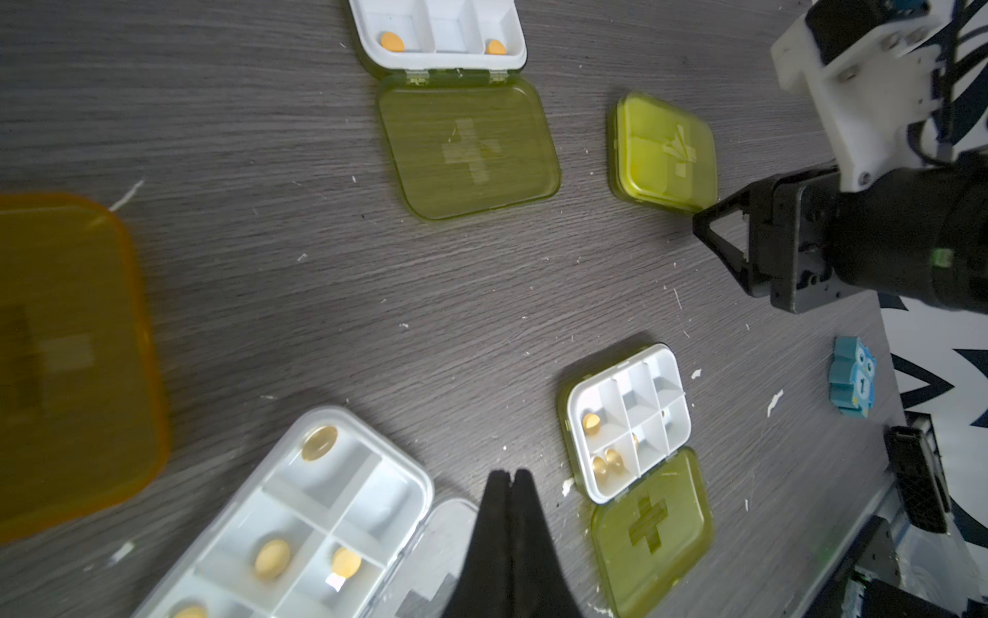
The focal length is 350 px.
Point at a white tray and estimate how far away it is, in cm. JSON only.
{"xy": [636, 397], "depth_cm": 21.6}
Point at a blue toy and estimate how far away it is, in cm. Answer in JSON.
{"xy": [852, 370], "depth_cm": 35.9}
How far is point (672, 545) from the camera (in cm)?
23.8
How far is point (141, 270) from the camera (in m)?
0.128
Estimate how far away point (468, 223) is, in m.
0.193
